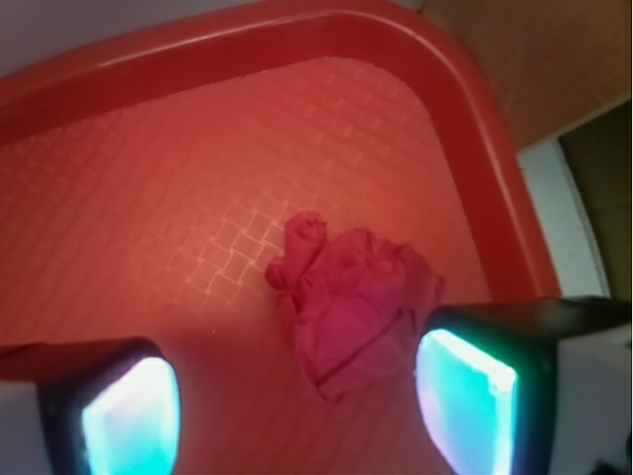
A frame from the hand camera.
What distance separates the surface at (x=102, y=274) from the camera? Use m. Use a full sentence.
The range from the camera to the surface at (x=102, y=274) is 0.114 m.

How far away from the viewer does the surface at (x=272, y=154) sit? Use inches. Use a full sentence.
The camera is separated from the surface at (x=272, y=154) by 4.9 in.

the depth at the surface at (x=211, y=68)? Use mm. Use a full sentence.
The depth of the surface at (x=211, y=68) is 122 mm.

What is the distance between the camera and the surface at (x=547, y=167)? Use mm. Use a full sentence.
The surface at (x=547, y=167) has a depth from the camera of 138 mm.

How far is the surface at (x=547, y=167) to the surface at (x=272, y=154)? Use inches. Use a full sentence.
The Euclidean distance from the surface at (x=547, y=167) to the surface at (x=272, y=154) measures 4.8 in.

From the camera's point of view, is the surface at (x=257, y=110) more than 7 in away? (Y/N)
N

